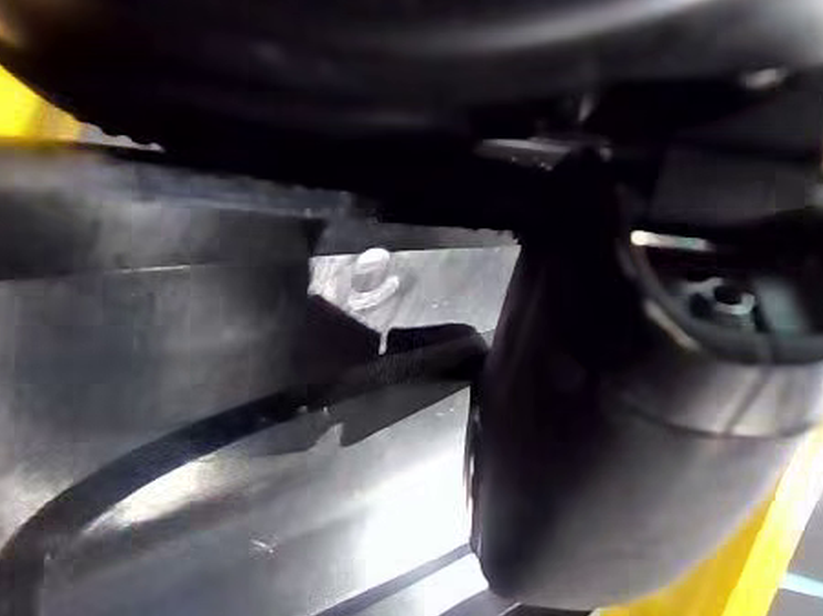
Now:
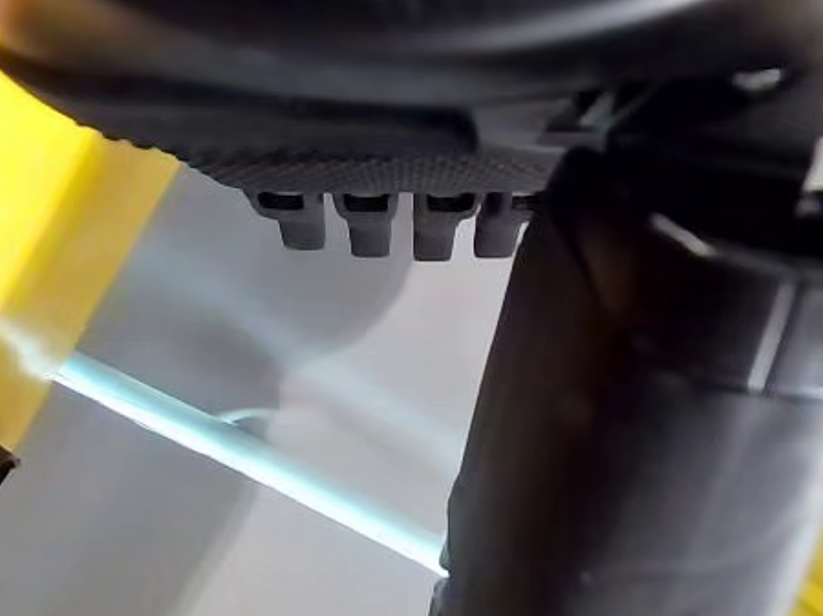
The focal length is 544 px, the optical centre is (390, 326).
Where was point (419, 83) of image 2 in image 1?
on the gripper
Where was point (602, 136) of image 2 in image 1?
on the gripper
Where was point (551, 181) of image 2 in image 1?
on the gripper
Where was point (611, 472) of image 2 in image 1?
on the gripper
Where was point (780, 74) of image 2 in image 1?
on the gripper
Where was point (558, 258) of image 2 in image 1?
on the gripper
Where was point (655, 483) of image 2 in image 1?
on the gripper
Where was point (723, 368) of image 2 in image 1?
on the gripper
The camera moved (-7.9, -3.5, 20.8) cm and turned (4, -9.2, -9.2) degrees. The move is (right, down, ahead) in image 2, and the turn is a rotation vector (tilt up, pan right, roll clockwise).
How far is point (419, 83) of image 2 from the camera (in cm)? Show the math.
Same point in image 1: it moves with the camera, so can't triangulate
Estimated depth ≈ 4.9 cm
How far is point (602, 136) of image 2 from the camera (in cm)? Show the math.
Same point in image 1: it moves with the camera, so can't triangulate
Estimated depth ≈ 5.5 cm
